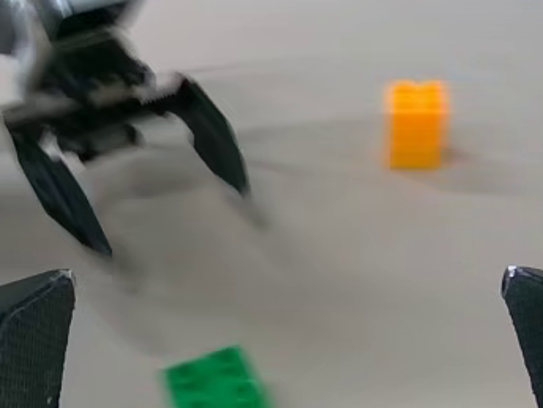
**Question:** How long would the yellow-orange cube @ 415,105 be if I held it up to a ruler in inches? Round it.
**Answer:** 2 inches

**Question:** Does the yellow-orange cube @ 415,105 measure less than 0.5 inches from side to side? Answer yes or no.
**Answer:** No

**Question:** How long would a straight line from the yellow-orange cube @ 415,105 to the green cube @ 218,399 be in inches? Round it.
**Answer:** 8 inches

